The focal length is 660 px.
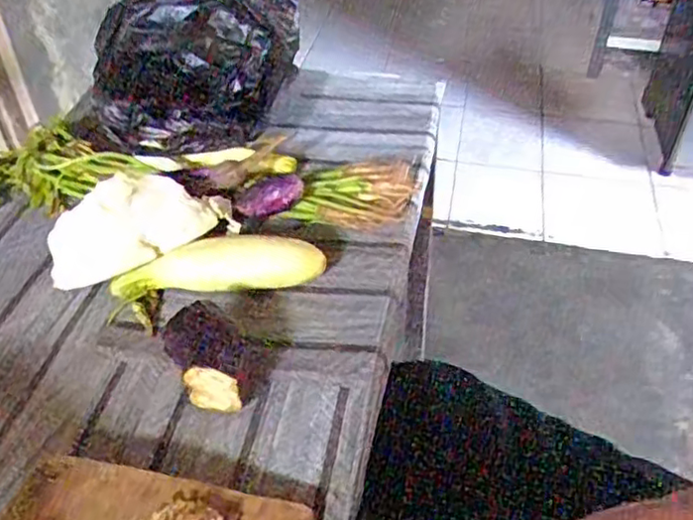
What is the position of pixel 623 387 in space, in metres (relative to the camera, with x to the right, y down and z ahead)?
(0.546, 0.250, 1.333)

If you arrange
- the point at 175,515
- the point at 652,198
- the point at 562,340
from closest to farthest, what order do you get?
the point at 175,515 → the point at 562,340 → the point at 652,198

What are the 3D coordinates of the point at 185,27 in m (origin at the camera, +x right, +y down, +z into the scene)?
(-0.169, -0.245, 0.680)

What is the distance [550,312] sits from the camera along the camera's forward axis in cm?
143.8

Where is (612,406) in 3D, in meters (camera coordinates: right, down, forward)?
(0.513, 0.281, 1.306)

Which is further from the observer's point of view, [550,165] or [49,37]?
[550,165]

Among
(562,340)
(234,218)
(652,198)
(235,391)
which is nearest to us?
(235,391)

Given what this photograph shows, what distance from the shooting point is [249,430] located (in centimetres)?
44.5

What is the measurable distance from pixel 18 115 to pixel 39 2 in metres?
0.232

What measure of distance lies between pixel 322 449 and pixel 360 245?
189 millimetres

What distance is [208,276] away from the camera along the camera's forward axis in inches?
20.54

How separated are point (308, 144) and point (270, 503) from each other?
1.221 ft

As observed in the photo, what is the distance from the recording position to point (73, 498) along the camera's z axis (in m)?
0.400

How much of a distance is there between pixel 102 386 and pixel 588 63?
78.98 inches

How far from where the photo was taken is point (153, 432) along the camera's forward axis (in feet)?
1.482

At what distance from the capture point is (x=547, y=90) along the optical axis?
233.0 cm

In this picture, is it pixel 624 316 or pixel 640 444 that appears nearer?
pixel 640 444

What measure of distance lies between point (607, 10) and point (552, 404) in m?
1.305

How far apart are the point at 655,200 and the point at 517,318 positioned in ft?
1.976

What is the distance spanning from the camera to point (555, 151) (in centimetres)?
184.8

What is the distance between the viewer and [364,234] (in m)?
0.569

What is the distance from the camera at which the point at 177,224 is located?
1.714 feet
